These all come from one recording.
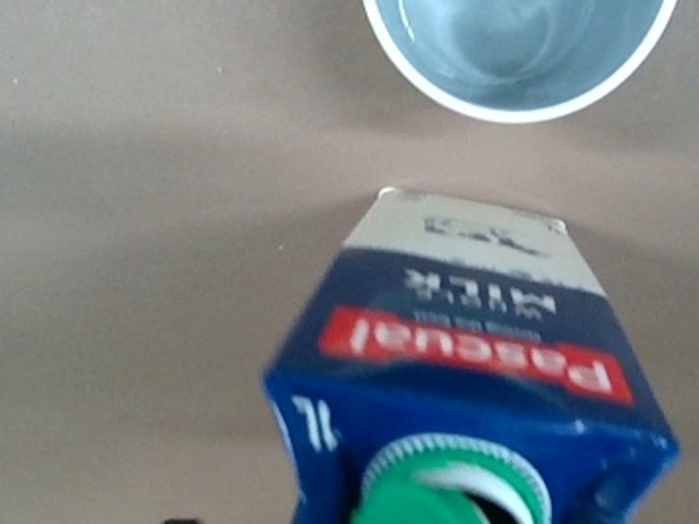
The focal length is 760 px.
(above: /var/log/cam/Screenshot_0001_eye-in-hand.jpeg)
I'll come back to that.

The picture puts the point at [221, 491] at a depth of 34.8 cm.
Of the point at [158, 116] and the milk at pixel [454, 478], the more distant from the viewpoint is the point at [158, 116].
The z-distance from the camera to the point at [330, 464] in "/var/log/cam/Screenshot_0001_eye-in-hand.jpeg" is 12.0 cm.
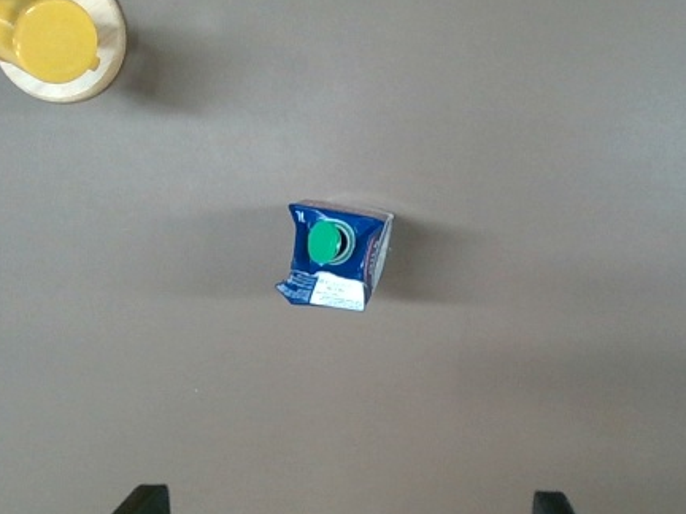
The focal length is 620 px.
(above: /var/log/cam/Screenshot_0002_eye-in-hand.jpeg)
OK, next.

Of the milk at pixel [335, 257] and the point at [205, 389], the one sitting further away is the point at [205, 389].
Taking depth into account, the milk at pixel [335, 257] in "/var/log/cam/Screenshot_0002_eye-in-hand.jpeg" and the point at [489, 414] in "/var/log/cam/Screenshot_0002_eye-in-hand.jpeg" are 31.0 cm apart.
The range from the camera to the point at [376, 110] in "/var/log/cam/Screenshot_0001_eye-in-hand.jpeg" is 29.3 cm.
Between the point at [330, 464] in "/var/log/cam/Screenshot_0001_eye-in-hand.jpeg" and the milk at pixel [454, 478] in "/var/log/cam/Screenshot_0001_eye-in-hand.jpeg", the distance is 2.0 cm.
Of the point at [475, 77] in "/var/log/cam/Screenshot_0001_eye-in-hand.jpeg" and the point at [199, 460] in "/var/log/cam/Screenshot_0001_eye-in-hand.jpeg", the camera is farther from the point at [199, 460] in "/var/log/cam/Screenshot_0001_eye-in-hand.jpeg".
